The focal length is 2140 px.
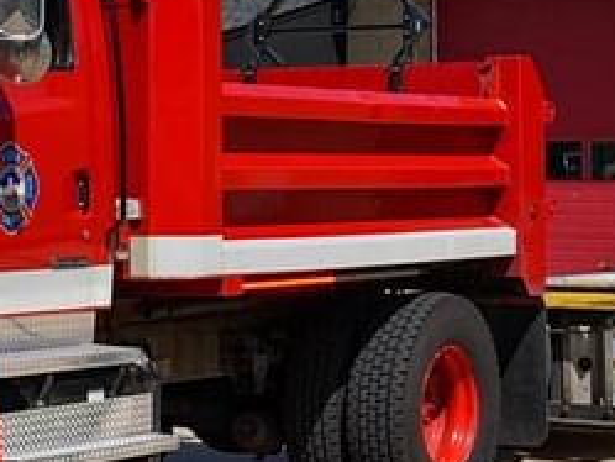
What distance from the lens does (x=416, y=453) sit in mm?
10376

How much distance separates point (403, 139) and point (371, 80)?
1.18m

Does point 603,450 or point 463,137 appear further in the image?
point 603,450

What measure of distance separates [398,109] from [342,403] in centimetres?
145

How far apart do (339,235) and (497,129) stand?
1.78 metres

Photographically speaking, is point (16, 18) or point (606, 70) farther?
point (606, 70)

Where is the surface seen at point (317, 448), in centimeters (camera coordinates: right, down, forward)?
(5, 106, 1050)

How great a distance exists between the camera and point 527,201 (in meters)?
11.6

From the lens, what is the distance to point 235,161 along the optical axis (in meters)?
9.30

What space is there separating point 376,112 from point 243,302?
1.12 meters

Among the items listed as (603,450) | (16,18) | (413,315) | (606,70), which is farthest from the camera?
(606,70)

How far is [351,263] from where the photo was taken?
1016 cm

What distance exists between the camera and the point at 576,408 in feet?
39.7

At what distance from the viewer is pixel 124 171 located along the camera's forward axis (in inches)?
348

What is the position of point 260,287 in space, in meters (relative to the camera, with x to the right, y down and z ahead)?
(-0.21, 0.25, 9.55)

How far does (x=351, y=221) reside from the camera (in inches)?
403

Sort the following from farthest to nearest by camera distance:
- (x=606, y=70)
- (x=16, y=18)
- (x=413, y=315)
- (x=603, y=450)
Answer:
1. (x=606, y=70)
2. (x=603, y=450)
3. (x=413, y=315)
4. (x=16, y=18)

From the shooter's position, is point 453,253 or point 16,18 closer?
point 16,18

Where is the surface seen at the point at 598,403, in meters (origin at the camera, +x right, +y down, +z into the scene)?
(1.61, 0.96, 12.08)

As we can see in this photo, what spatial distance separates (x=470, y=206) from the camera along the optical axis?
11241 millimetres

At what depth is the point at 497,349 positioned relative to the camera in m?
11.7

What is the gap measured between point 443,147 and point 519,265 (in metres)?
0.95

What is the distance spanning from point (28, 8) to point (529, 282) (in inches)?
180
